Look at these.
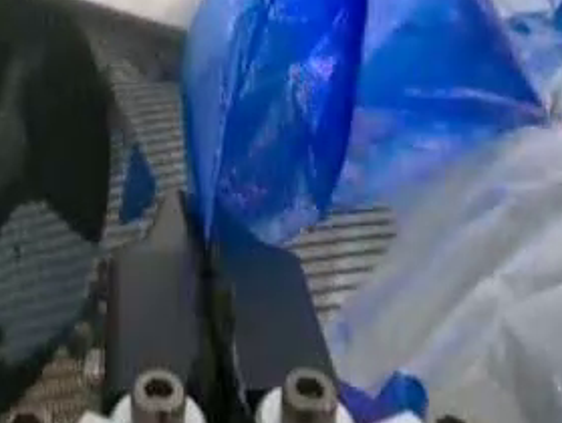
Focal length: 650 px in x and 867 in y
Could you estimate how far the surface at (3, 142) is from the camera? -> 29.8cm
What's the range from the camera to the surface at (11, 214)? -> 31.0cm
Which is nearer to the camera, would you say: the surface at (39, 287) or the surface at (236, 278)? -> The surface at (236, 278)
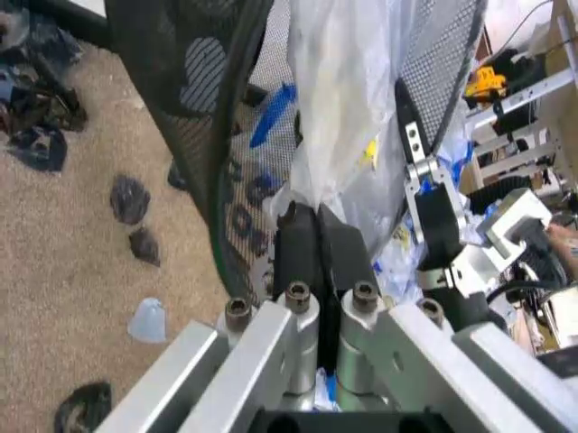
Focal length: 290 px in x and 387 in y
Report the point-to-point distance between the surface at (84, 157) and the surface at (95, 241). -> 9.7cm
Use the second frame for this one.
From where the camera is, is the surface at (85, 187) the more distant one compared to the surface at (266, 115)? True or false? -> False
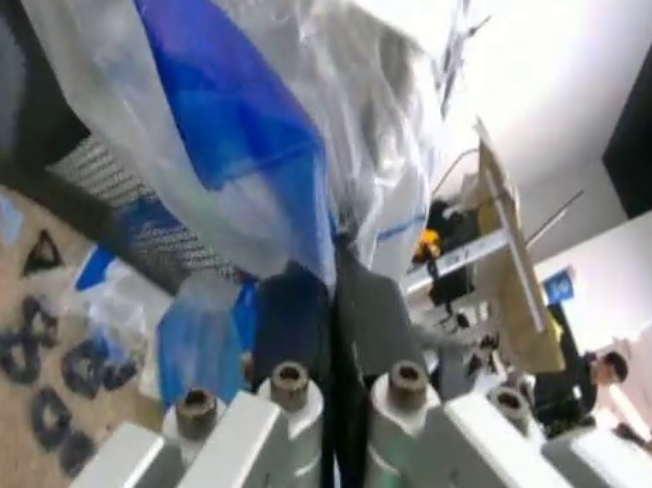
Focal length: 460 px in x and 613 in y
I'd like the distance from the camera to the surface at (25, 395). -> 49.1cm
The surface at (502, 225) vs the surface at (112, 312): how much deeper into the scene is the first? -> 98.4cm
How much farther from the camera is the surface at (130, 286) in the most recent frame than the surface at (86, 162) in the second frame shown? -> 13.3cm
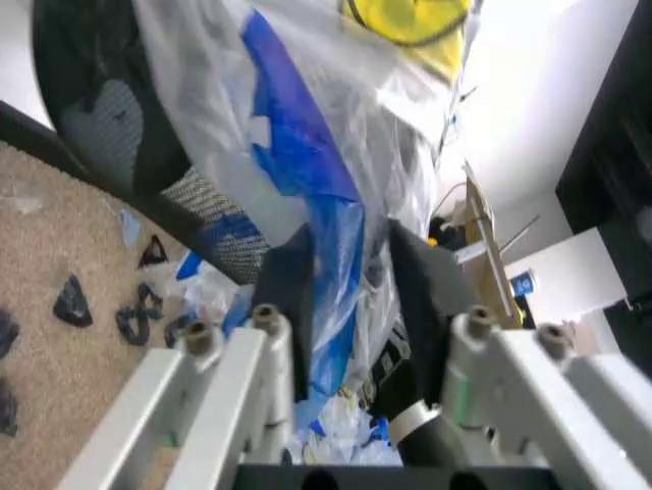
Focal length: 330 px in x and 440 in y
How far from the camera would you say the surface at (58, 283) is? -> 45.3cm
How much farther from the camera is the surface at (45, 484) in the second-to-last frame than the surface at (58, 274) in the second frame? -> 10.2cm
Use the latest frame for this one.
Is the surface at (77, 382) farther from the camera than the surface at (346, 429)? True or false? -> False
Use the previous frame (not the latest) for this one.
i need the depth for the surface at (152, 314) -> 59.5cm
